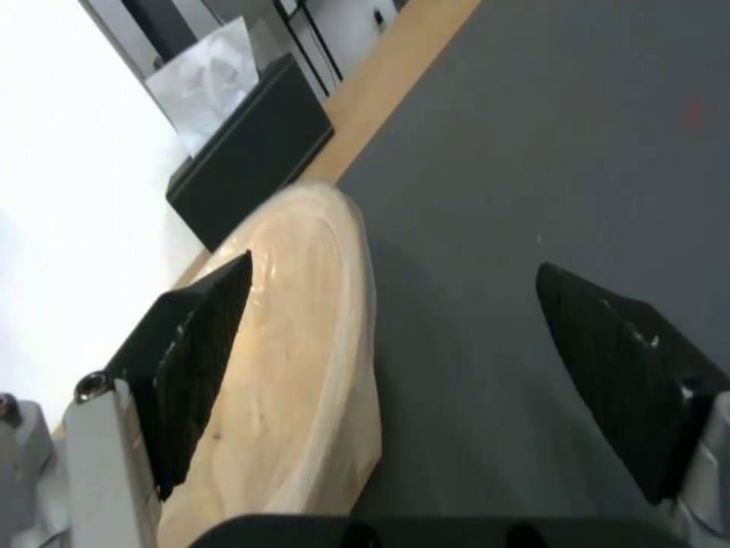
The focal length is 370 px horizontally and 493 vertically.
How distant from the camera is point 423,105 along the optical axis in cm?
35.0

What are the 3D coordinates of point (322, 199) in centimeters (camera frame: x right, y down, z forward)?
(-2.1, -2.9, 18.8)

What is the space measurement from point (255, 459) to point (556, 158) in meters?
0.20

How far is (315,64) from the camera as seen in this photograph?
2648mm

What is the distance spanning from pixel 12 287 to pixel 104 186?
0.16 metres

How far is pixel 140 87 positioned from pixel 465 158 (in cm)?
49.6

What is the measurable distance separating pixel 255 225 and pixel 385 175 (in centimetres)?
13.4

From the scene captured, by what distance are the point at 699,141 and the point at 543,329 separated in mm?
95

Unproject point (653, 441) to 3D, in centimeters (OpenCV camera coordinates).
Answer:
(6.2, 2.6, 7.7)

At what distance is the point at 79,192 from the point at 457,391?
23.05 inches

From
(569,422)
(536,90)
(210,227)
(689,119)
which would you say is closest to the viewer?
(569,422)

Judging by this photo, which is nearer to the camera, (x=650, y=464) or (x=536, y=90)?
(x=650, y=464)

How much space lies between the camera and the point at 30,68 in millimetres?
472

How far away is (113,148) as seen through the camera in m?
0.53

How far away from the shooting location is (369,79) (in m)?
0.52

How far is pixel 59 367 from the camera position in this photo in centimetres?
55.4

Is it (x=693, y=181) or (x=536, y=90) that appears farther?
(x=536, y=90)

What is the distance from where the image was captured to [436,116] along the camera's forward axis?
1.057 ft

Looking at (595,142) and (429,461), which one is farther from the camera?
(595,142)

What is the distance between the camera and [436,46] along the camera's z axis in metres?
0.42

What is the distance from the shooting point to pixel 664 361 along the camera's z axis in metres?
0.07

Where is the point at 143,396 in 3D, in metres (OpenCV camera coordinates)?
(-0.045, 0.019, 0.075)

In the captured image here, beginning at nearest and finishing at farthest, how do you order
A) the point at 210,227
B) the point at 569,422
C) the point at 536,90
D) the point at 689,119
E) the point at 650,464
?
the point at 650,464, the point at 569,422, the point at 689,119, the point at 536,90, the point at 210,227
